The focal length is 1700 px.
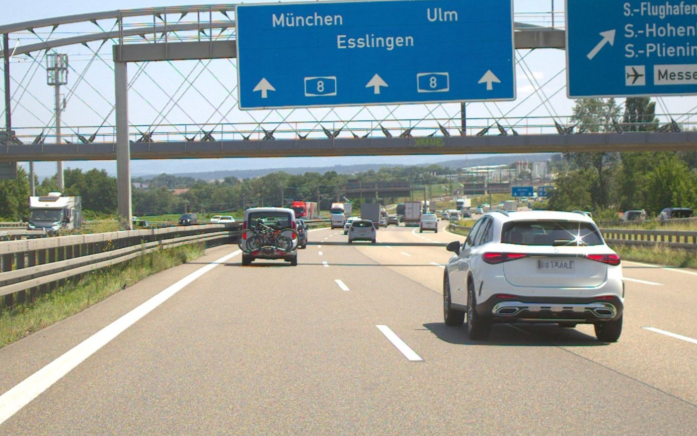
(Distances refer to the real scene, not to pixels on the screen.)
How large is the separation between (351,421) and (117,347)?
23.6ft

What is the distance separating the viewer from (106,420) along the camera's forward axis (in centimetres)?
1288

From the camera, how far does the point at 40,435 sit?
39.3 ft

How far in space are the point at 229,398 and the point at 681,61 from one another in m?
44.6

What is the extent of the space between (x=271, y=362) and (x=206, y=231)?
2306 inches

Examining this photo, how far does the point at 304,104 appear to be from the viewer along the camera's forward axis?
56.8 m

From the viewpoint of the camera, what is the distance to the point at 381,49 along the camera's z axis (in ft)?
186

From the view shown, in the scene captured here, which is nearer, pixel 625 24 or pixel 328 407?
pixel 328 407

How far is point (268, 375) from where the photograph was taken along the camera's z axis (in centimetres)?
1680

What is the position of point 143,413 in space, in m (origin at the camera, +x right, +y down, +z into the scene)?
(-1.63, 1.54, 13.46)

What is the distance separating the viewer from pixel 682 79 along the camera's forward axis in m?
57.0

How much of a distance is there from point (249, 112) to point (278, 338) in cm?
3533

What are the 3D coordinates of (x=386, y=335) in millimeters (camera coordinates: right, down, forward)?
(512, 1558, 22806)

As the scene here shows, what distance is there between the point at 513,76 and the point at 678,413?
43.4m

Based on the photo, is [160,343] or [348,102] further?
[348,102]

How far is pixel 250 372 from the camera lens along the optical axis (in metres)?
17.0

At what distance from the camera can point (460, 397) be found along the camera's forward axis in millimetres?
14951

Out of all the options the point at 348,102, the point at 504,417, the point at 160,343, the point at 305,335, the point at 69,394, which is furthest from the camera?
the point at 348,102

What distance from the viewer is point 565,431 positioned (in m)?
12.6

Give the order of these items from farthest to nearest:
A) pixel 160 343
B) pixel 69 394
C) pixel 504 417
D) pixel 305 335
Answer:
1. pixel 305 335
2. pixel 160 343
3. pixel 69 394
4. pixel 504 417

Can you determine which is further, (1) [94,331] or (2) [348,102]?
(2) [348,102]

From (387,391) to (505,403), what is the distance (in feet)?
4.29

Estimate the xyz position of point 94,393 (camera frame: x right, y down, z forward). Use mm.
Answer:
(-2225, 1529, 14824)
